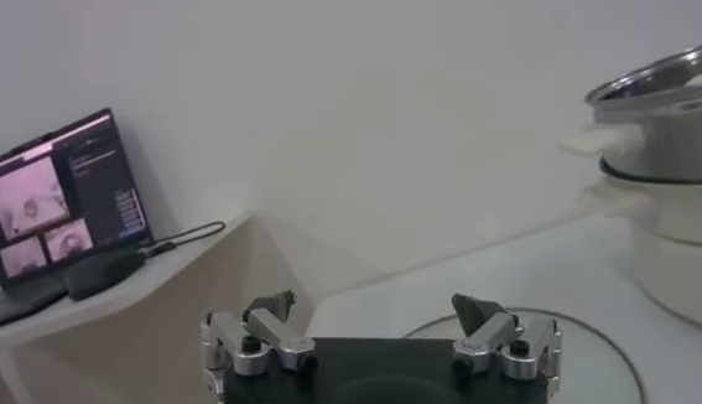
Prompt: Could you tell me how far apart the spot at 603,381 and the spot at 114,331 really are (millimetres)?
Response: 873 mm

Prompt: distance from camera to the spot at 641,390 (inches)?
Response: 13.0 in

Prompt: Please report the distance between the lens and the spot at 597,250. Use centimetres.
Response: 55.0 cm

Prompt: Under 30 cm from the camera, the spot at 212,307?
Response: no

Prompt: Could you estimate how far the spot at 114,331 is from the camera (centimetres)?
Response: 84.6 cm

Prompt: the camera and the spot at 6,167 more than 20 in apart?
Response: yes

